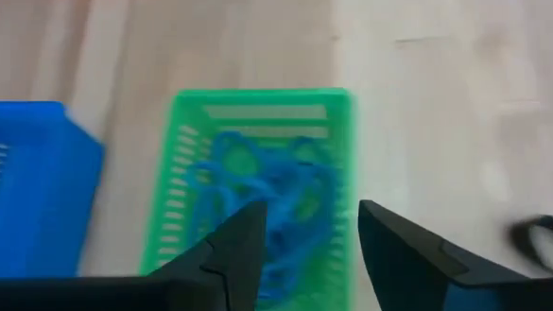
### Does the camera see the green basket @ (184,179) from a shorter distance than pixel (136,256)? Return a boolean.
true

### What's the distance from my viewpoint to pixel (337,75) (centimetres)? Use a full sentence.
In this image, the depth of pixel (337,75) is roughly 23.8 centimetres.

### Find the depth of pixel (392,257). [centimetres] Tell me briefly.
The image puts pixel (392,257) at a depth of 7.9 centimetres.

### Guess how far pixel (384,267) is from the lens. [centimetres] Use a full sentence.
As far as I can tell, pixel (384,267) is 8.4 centimetres from the camera.

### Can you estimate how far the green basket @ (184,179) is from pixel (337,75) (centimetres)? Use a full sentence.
The vector from pixel (337,75) to the green basket @ (184,179) has a length of 13.7 centimetres.

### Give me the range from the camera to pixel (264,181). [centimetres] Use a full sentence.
From where the picture was taken, pixel (264,181) is about 19.4 centimetres away.

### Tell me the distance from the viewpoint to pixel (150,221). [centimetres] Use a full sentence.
The estimated depth of pixel (150,221) from the camera is 17.2 centimetres.

